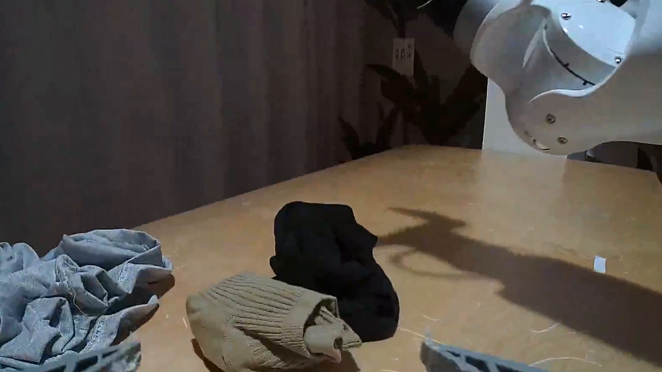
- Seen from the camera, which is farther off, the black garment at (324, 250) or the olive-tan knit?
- The black garment
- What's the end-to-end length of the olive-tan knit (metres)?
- 0.090 m
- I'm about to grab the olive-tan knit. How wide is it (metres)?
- 0.063 m
